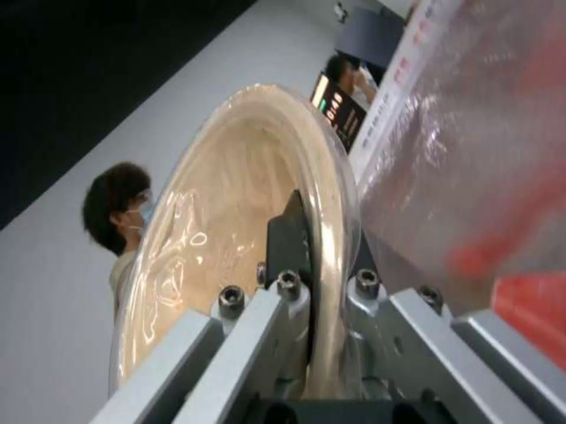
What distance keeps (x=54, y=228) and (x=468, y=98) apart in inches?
118.94

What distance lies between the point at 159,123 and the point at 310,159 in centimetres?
340.9

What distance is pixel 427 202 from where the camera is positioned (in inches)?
12.50

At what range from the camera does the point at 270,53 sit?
13.844 feet

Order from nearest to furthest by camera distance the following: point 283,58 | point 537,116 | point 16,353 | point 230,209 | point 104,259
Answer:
1. point 230,209
2. point 537,116
3. point 16,353
4. point 104,259
5. point 283,58

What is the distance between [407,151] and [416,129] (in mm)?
20

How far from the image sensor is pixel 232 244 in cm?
18.4

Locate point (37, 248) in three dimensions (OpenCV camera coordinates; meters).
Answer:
(-2.000, 0.239, 2.308)

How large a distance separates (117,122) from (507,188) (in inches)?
132.82

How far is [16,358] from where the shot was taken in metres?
2.001

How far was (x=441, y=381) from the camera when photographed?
0.067m

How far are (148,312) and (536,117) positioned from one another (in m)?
0.332

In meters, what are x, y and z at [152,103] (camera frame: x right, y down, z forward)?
(-1.470, -0.909, 3.249)

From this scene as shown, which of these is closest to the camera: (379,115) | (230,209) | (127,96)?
(230,209)

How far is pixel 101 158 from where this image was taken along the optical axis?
2795 millimetres

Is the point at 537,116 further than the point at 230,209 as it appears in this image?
Yes

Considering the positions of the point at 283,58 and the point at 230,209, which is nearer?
the point at 230,209

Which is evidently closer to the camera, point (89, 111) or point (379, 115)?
point (379, 115)

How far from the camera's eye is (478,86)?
0.272 m

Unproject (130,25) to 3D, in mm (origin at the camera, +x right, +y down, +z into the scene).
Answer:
(-1529, -1394, 2858)

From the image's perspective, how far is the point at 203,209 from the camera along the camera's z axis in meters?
0.190

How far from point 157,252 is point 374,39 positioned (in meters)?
1.702

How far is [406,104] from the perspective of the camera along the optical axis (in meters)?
0.314
